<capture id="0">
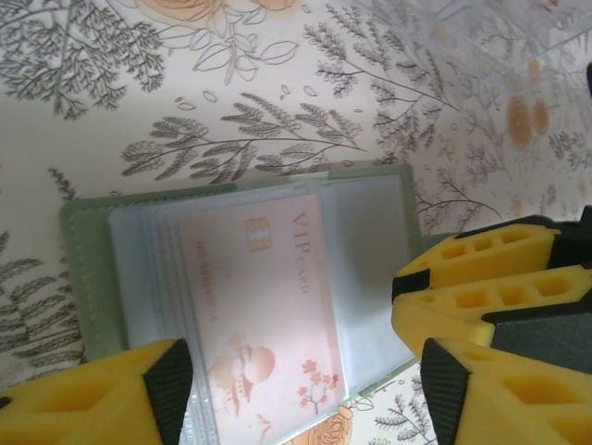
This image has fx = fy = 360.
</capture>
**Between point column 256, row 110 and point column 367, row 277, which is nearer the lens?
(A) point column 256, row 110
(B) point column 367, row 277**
A

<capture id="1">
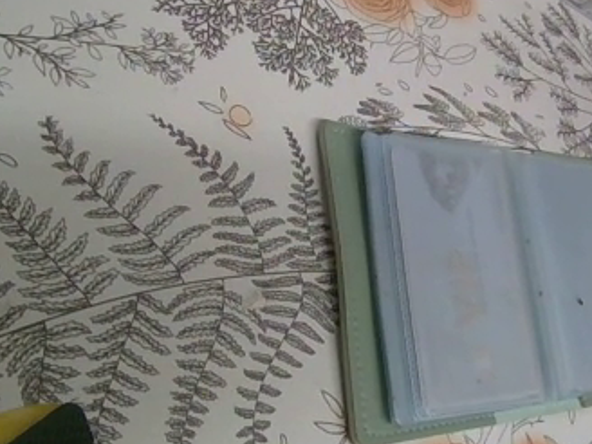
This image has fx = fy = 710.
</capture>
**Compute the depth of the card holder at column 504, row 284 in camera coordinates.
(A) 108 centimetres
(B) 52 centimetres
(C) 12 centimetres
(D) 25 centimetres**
D

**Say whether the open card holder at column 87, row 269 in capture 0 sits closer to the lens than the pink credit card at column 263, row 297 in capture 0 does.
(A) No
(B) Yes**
B

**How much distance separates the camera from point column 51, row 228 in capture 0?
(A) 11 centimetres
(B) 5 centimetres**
A

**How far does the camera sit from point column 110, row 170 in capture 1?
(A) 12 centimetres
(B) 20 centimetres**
B

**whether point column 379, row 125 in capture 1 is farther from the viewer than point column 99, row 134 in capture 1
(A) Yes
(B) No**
A

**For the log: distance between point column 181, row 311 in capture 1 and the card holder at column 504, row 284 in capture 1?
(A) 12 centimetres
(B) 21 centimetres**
A

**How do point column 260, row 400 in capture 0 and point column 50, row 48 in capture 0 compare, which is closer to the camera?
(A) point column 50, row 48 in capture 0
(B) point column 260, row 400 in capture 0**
A

